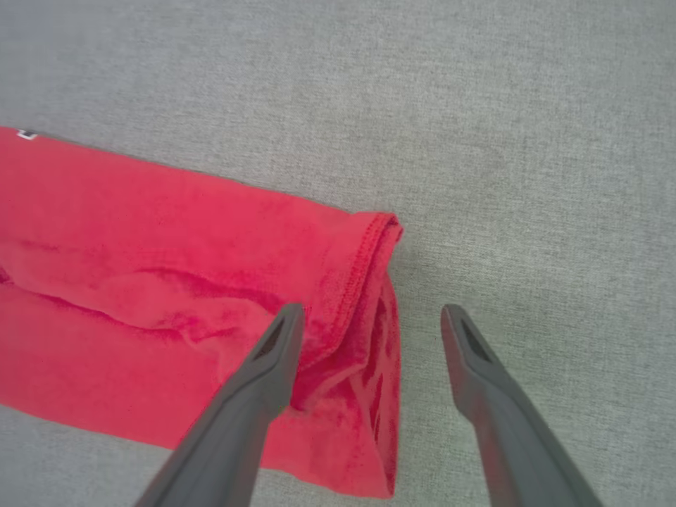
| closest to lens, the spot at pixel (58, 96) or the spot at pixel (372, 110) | the spot at pixel (372, 110) |
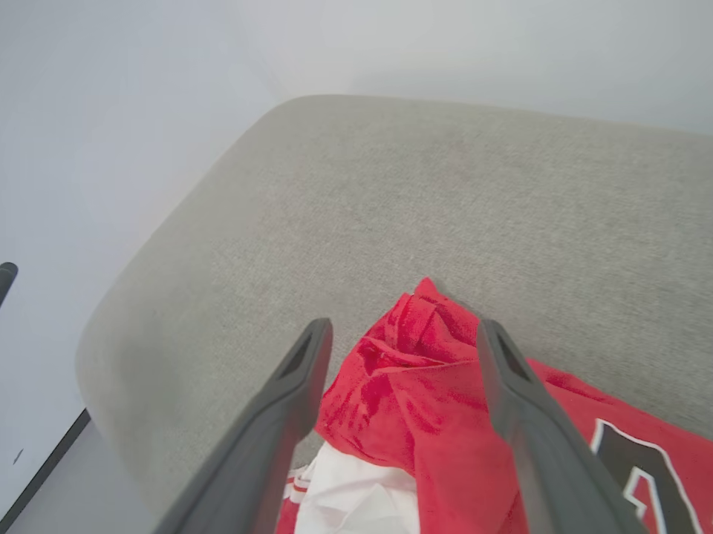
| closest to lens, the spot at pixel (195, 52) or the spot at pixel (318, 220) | the spot at pixel (318, 220) |
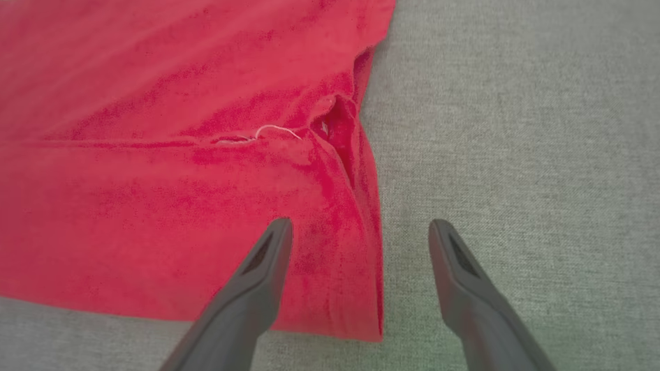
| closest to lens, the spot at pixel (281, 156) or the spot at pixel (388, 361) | the spot at pixel (388, 361) |
